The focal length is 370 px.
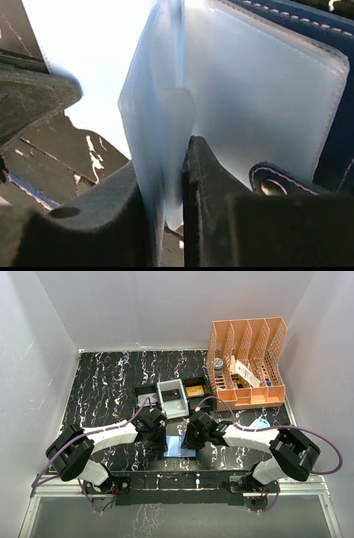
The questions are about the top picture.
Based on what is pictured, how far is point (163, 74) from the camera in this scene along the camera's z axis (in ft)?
0.431

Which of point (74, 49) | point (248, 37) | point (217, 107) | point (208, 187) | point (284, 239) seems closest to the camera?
point (284, 239)

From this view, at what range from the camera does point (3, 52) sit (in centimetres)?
16.5

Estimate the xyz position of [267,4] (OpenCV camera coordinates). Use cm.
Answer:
(2.7, -3.8, 10.6)

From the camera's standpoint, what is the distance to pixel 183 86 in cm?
13.8

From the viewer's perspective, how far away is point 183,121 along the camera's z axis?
5.51 inches

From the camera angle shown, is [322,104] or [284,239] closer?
[284,239]

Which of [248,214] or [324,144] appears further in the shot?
[324,144]

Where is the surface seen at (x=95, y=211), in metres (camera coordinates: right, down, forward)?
(-0.016, 0.015, 0.074)

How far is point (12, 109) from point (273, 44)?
12.0cm

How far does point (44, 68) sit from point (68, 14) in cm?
4.0

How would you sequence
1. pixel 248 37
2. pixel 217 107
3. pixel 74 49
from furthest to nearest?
pixel 74 49
pixel 217 107
pixel 248 37

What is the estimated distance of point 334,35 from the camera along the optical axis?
0.099 m

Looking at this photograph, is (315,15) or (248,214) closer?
(248,214)

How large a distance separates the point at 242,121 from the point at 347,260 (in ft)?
0.330

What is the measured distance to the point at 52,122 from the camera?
246 mm

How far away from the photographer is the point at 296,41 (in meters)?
0.104

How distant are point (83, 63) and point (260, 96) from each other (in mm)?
82

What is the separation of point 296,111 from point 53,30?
0.340ft

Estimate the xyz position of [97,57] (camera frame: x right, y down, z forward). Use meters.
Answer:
(-0.033, -0.032, 0.155)

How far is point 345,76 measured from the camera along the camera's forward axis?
98mm

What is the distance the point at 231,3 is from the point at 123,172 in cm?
6.1

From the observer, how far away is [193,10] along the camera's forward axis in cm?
11.9
